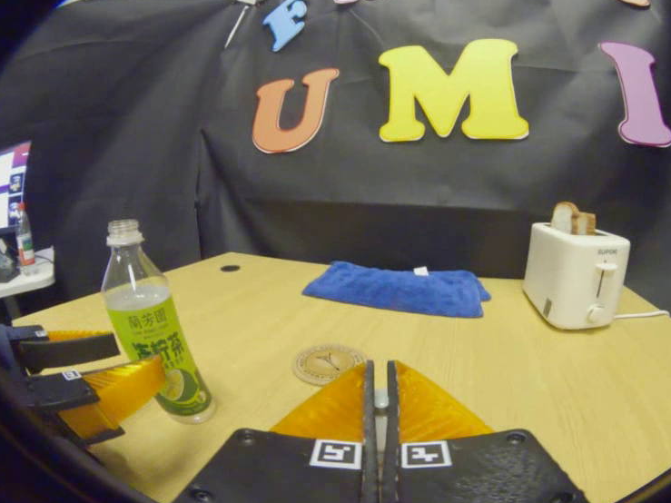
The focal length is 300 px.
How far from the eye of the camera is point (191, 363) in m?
0.211

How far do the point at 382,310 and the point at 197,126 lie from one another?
3.558 ft

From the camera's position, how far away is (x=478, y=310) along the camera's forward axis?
445mm

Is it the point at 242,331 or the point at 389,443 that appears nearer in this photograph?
the point at 389,443

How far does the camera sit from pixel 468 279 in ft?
1.883

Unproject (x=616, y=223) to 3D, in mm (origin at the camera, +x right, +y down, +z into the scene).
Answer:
(581, -57, 389)

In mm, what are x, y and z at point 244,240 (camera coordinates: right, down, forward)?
(-320, -41, 982)

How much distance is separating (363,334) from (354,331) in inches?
0.60

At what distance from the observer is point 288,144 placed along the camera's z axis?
2.696ft

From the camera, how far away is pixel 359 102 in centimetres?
69.4

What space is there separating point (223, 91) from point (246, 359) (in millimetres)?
1143

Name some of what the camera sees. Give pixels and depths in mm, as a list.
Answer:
- coaster (326,363): 332 mm

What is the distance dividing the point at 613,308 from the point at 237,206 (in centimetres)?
106.4

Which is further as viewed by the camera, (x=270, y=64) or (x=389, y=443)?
(x=270, y=64)

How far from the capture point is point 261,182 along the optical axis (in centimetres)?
87.8

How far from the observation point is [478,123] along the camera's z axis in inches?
20.75

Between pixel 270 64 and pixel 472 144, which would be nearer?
pixel 472 144

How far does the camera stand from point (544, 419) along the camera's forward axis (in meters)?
0.178
